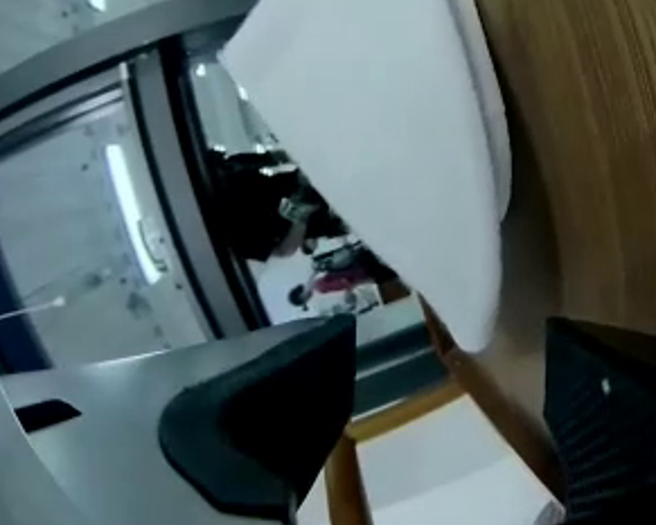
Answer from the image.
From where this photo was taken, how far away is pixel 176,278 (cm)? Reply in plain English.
It's roughly 76.0cm from the lens.
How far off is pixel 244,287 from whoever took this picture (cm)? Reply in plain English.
Roughly 82.0cm.
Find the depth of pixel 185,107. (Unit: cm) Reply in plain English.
Estimated at 69.4cm.
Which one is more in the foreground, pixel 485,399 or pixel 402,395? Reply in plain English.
Should be pixel 485,399.
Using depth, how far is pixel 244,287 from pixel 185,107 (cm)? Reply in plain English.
That's roughly 41.2cm.
